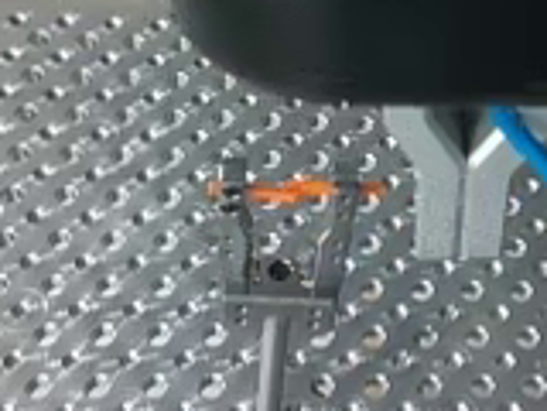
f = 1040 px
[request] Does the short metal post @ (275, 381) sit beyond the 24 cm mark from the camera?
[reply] yes
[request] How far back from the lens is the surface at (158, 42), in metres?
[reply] Its depth is about 0.465 m.
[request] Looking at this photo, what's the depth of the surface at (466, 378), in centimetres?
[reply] About 38.5 cm from the camera.
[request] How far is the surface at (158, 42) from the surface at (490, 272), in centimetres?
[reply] About 17.7 cm, straight-line.
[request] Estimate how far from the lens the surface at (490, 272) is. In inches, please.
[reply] About 16.2 in.
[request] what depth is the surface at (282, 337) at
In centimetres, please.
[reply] About 29.4 cm from the camera.
